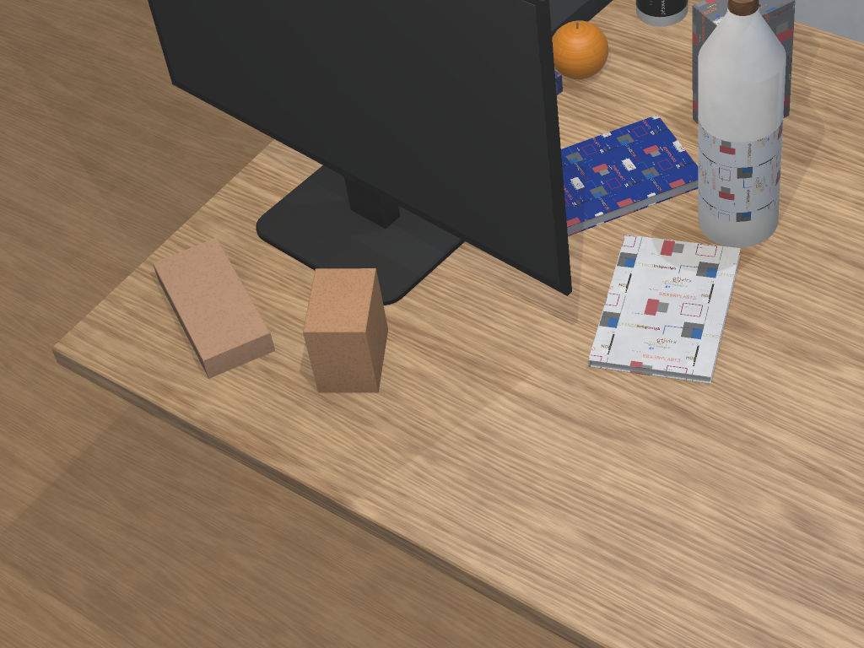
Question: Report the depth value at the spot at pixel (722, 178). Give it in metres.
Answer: 1.81 metres

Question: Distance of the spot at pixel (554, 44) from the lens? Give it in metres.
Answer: 2.07 metres

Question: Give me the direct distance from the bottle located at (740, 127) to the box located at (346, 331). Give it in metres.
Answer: 0.45 metres

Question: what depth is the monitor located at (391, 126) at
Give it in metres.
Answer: 1.78 metres

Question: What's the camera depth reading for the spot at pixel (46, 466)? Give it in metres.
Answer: 2.83 metres

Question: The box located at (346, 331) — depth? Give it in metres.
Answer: 1.73 metres

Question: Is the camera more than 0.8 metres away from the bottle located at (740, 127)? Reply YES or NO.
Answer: YES

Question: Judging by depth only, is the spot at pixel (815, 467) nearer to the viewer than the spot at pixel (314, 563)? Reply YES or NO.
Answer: YES

